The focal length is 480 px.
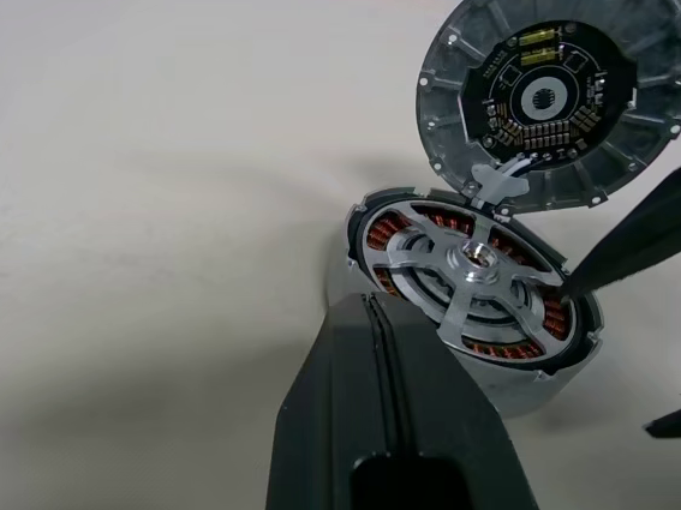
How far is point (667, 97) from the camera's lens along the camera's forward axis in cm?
13.6

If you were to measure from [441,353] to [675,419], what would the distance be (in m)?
0.091

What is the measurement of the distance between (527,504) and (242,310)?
117mm

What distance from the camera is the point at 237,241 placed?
0.604ft

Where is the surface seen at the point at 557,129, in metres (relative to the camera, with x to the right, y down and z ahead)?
(0.069, -0.040, 0.151)

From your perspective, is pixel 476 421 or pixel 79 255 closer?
pixel 476 421

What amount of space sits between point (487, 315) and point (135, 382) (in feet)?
0.344

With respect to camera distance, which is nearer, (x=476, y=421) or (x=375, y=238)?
(x=476, y=421)

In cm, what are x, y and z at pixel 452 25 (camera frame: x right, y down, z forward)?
(3.4, -7.0, 14.6)

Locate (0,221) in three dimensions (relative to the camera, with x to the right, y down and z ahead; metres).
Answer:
(-0.118, -0.012, 0.161)

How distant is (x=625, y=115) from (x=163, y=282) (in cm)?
15.4

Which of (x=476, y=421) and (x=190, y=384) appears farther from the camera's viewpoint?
(x=190, y=384)

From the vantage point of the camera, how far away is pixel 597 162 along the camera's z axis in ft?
0.492

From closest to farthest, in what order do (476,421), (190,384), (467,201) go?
(476,421) → (190,384) → (467,201)

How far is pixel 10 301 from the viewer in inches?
5.41

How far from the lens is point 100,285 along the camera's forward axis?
15.1cm

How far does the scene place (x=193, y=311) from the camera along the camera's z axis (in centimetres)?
15.2

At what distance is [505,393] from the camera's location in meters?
0.140

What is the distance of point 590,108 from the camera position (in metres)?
0.145

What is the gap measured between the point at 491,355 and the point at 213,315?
87 mm

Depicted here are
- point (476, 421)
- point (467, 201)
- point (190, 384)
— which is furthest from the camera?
point (467, 201)

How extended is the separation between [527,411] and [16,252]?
0.579ft

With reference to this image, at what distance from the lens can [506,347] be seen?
142mm
